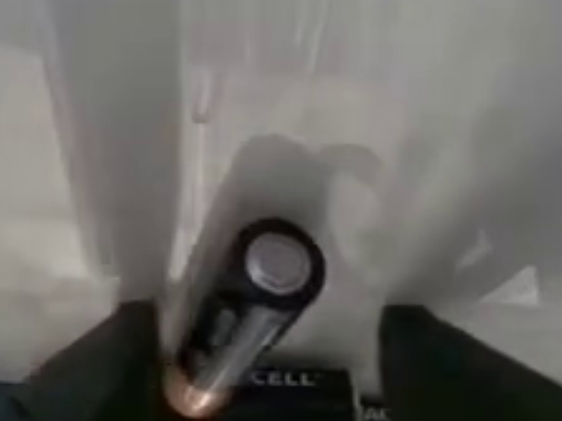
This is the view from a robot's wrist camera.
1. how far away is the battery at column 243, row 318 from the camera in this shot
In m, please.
0.084 m
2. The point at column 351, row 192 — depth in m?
0.075 m
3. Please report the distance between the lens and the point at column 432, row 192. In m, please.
0.074 m
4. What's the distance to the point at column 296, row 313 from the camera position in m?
0.081 m
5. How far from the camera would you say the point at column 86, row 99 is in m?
0.063 m
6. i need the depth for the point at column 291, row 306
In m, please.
0.080 m
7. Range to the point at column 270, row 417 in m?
0.110 m
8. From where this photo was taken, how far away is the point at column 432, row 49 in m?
0.057 m
